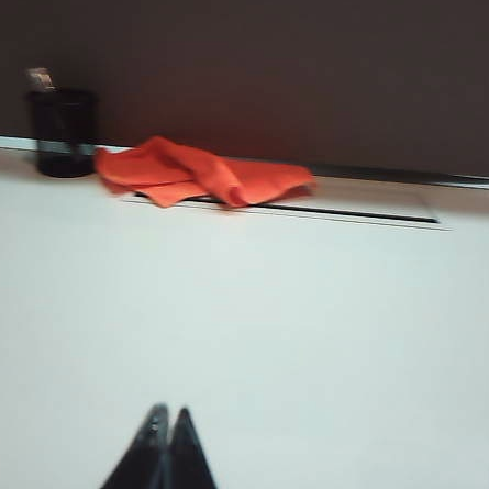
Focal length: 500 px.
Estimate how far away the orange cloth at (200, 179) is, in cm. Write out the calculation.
Real size ≈ 25.8 cm
Opposite edges: (94, 157), (279, 196)
Apparent size = √((279 - 94)² + (196 - 157)²) = 189 px
Distance from the camera = focal length · real size / apparent size = 500 · 25.8 / 189 = 68.3 cm
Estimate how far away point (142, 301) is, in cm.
42.0
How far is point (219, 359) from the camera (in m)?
0.36
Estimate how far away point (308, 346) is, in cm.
38.0
